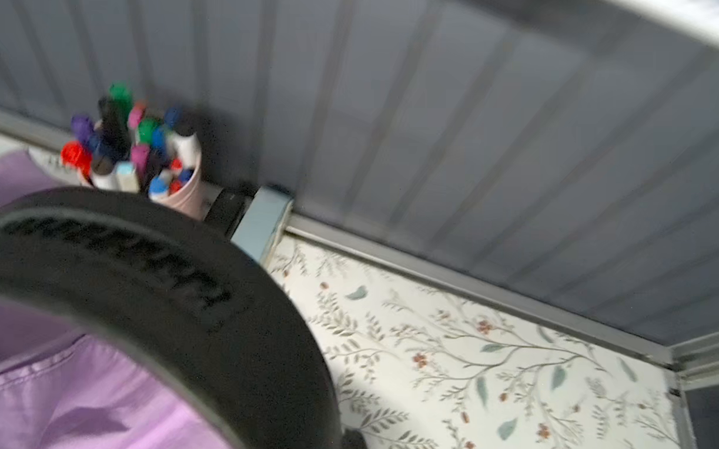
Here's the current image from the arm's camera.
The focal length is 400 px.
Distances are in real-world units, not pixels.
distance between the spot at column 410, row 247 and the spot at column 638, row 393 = 309 mm.
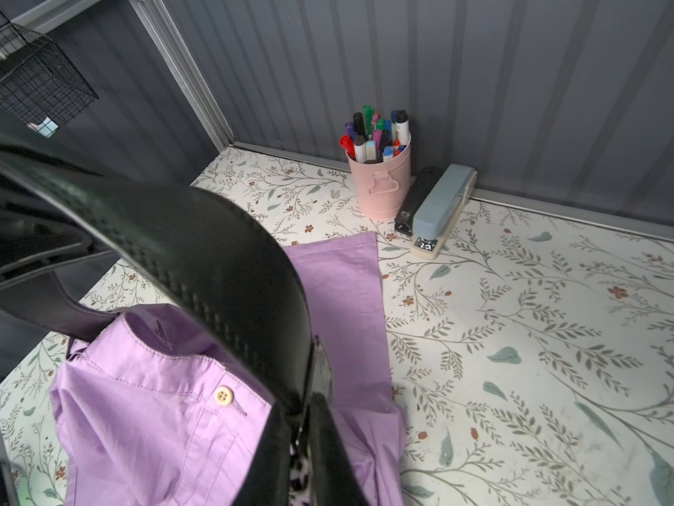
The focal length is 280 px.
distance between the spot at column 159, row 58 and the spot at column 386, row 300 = 707 mm.
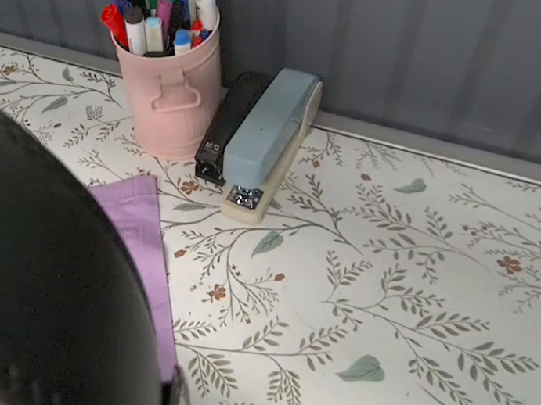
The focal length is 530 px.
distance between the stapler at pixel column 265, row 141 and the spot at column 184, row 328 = 154 mm.
